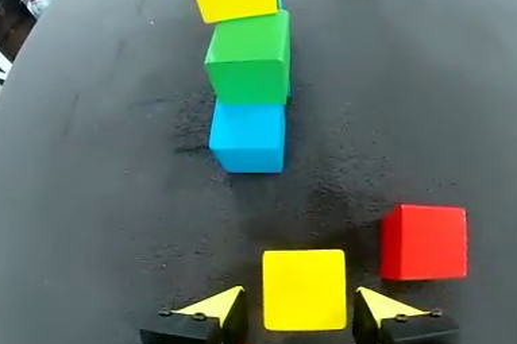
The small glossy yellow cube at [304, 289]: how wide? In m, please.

0.031m.

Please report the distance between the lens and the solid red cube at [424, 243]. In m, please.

0.107m.

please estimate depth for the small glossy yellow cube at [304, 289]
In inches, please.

3.9in.

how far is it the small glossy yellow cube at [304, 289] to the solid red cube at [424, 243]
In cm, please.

5.2cm.

